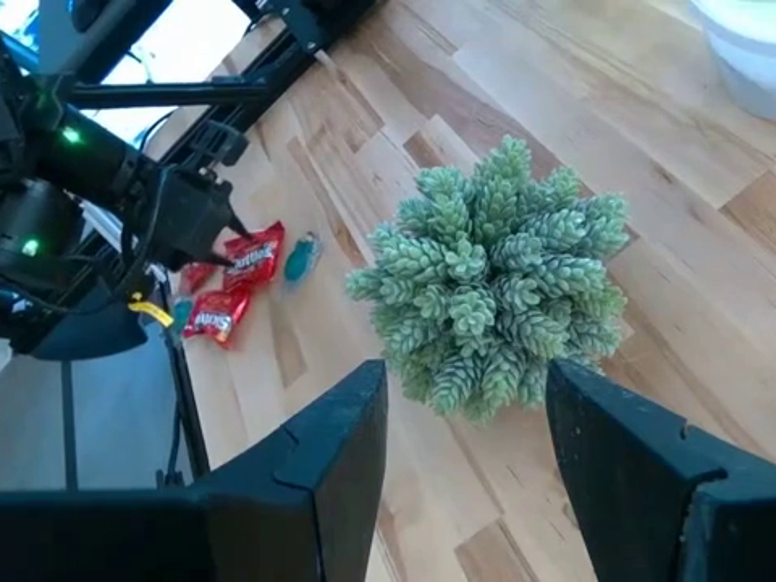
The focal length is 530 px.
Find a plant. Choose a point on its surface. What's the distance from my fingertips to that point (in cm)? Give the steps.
Where the fingertips would meet: at (475, 380), depth ≈ 10.9 cm
Plant: at (497, 299), depth ≈ 25.2 cm
Ahead = object depth - fingertip depth = 25.2 - 10.9 = 14.3 cm
Right of the fingertips ≈ 2.4 cm
Down from the fingertips ≈ -1.5 cm
Total distance = √(ahead² + right² + down²) = √(14.3² + 2.4² + (-1.5)²) = 14.6 cm
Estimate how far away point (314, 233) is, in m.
0.518
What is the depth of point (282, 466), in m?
0.062
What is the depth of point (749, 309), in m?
0.300
